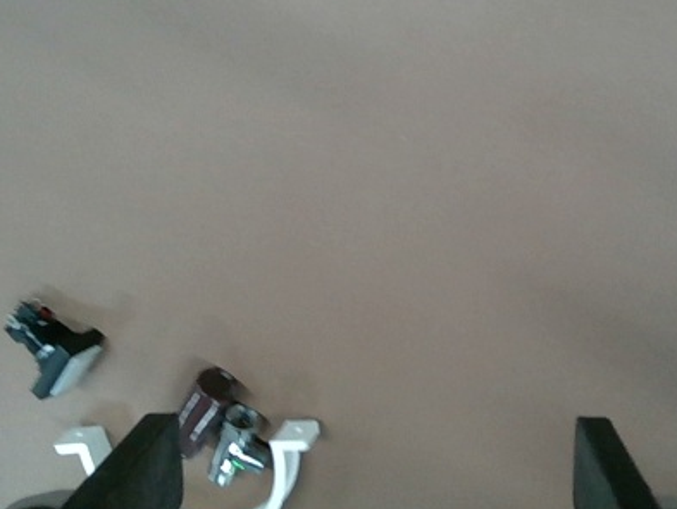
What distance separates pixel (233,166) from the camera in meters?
Approximately 0.425 meters
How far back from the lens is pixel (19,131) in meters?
Approximately 0.462 meters
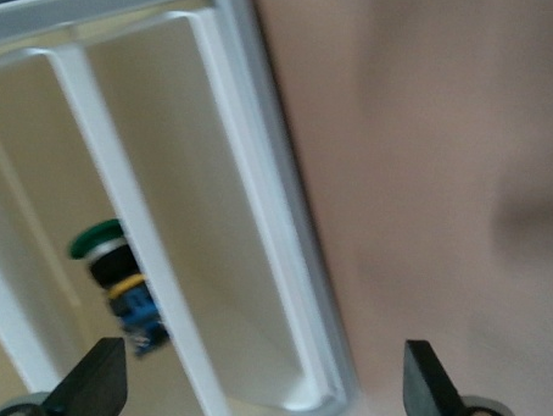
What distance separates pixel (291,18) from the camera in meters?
Approximately 0.213 meters
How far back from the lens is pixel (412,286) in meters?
Approximately 0.216 meters
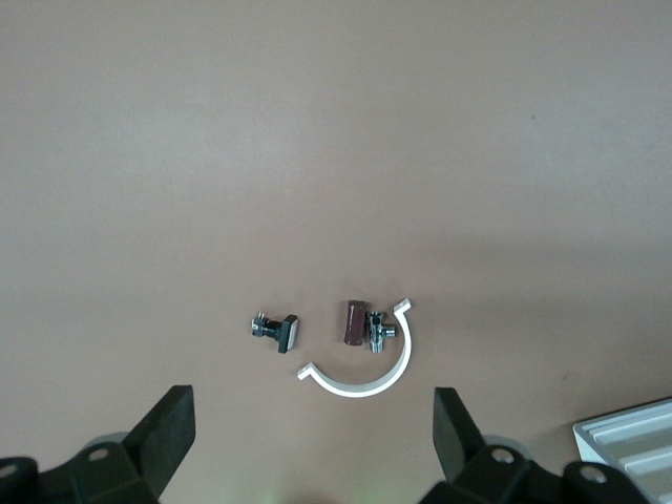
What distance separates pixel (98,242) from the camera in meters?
Approximately 0.598 meters
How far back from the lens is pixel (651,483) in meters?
Approximately 0.502 meters
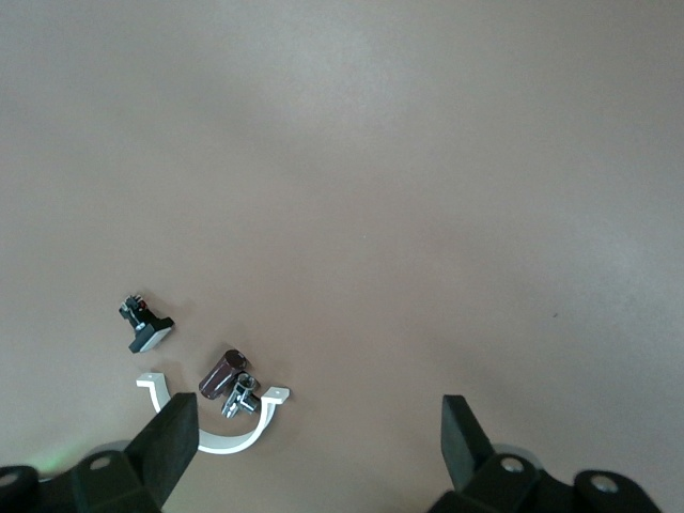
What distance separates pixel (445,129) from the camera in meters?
Approximately 0.390 meters
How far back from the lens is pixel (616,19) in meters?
Approximately 0.341 meters
